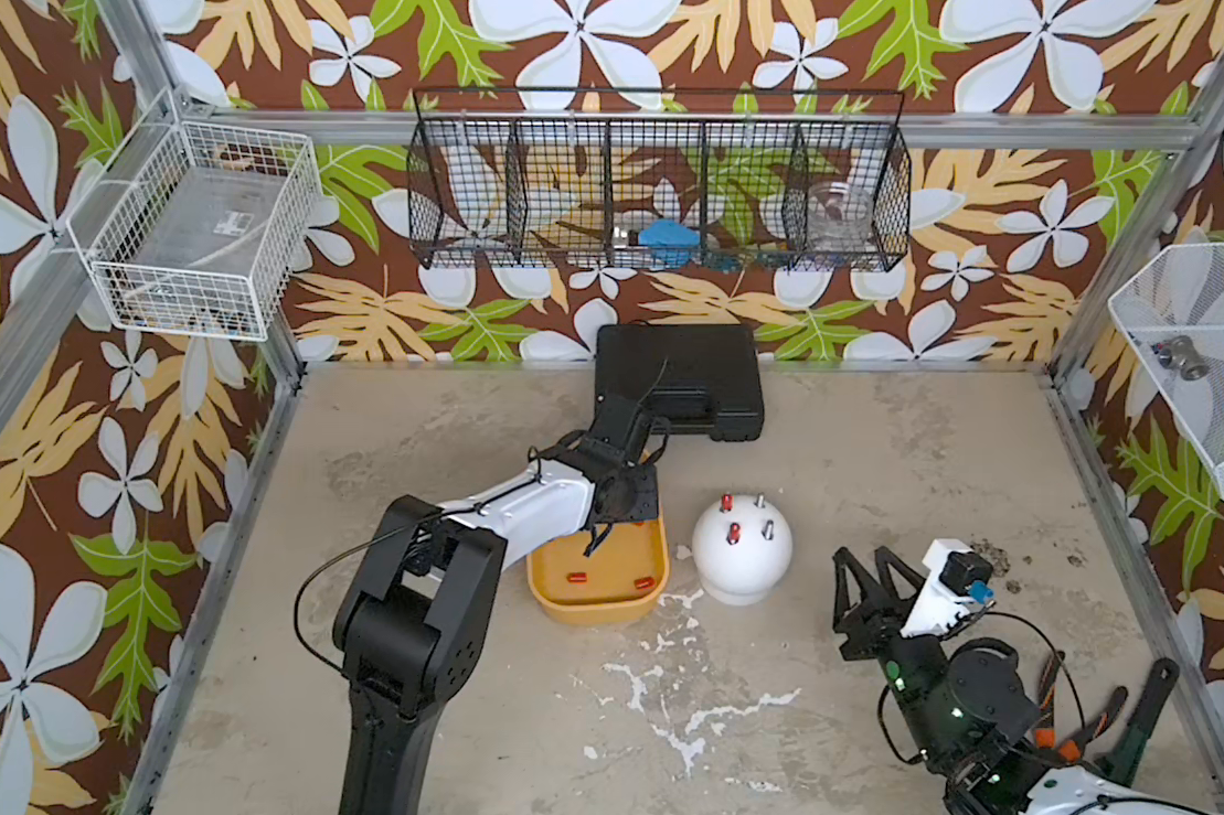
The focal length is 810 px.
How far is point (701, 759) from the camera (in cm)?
86.6
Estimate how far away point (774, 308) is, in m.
1.181
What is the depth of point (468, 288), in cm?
115.8
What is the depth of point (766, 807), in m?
0.837
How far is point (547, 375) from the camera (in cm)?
122.2
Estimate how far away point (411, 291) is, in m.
1.162
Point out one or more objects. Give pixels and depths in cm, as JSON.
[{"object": "white wire basket", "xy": [223, 249], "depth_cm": 83.4}, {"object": "black plastic tool case", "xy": [649, 376], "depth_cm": 115.8}]
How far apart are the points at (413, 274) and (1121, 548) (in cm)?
103.0
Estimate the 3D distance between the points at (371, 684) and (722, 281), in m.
0.768
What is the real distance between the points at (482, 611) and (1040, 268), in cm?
93.9
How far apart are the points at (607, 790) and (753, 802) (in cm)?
15.2
